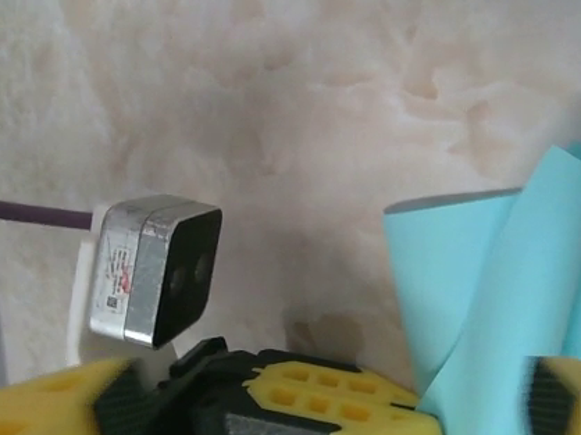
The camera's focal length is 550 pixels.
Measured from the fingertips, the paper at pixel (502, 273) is 3in away.
